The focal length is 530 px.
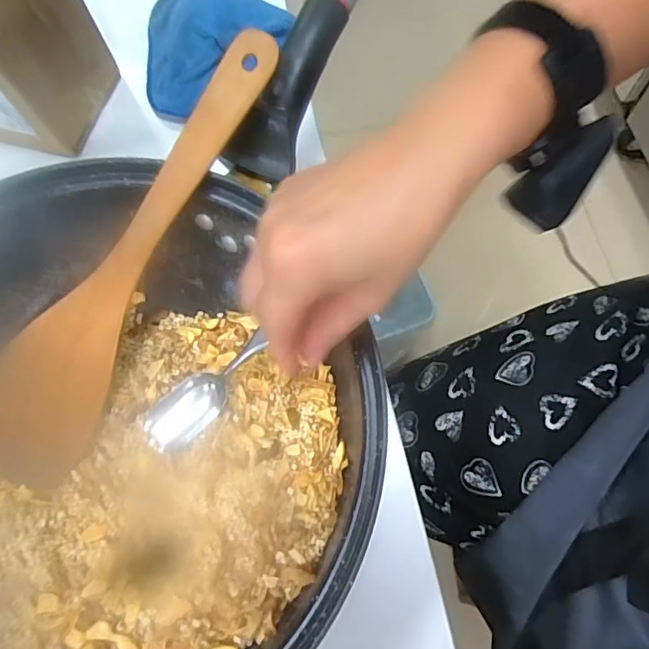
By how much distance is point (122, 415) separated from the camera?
1.224ft

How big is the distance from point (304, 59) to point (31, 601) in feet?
1.199

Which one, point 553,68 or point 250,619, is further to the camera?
point 250,619

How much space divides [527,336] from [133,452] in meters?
0.305

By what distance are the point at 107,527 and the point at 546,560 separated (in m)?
0.291

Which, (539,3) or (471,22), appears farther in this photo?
(471,22)

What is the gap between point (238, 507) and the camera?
12.57 inches

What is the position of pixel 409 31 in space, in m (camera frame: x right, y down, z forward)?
(0.288, -0.989, 1.750)

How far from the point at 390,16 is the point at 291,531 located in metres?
1.854

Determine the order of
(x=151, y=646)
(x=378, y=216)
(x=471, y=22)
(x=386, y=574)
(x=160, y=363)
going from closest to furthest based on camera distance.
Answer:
(x=378, y=216)
(x=151, y=646)
(x=386, y=574)
(x=160, y=363)
(x=471, y=22)

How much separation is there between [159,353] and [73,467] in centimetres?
9.0

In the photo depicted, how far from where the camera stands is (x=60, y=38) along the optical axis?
16.22 inches

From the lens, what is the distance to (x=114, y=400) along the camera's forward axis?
377 millimetres

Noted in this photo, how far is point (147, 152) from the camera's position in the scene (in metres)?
0.450

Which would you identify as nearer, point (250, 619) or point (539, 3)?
point (539, 3)

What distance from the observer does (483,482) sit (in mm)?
402

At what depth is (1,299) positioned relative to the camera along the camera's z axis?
1.269ft

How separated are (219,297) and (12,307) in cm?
14.2

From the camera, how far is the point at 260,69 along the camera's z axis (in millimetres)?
317

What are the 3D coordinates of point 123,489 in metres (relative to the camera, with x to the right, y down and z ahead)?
(-0.126, 0.104, 0.353)

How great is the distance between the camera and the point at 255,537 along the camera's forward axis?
30.4 cm

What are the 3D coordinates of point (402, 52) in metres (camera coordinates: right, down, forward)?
(0.267, -0.926, 1.769)

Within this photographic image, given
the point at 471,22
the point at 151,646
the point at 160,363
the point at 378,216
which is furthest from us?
the point at 471,22
